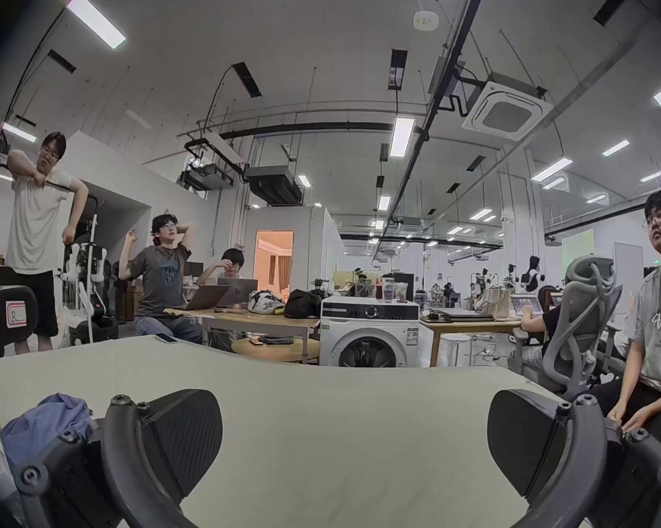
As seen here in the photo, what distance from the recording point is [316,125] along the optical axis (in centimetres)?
374.0

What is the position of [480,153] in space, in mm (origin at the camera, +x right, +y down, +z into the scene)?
(4550, -3542, 5873)

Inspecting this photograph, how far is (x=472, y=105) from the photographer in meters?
2.333

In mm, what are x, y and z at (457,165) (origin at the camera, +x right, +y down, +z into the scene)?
(4281, -3463, 6948)

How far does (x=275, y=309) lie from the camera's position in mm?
1477

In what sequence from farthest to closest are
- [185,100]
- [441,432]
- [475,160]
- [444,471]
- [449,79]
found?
1. [475,160]
2. [185,100]
3. [449,79]
4. [441,432]
5. [444,471]

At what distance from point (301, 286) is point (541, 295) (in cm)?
551.7

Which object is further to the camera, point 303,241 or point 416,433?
point 303,241

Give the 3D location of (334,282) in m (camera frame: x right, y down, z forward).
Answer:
(0.124, 0.581, 7.592)

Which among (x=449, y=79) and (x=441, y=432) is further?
(x=449, y=79)

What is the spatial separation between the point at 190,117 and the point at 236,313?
22.079ft

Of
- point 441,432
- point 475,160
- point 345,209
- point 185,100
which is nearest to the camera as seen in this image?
point 441,432

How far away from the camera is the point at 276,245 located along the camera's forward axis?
21.936 ft

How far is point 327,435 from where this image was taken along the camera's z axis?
48.2 cm

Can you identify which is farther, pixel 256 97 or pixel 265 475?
pixel 256 97

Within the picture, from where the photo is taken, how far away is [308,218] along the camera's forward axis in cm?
656.7

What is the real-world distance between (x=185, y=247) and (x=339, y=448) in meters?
1.900

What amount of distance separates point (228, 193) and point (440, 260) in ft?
23.869

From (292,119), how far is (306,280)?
4.283 m

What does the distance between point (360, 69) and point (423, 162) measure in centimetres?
420.7

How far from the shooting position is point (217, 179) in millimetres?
5400

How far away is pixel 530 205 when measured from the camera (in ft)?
16.101

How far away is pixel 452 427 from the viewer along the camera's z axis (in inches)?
18.68
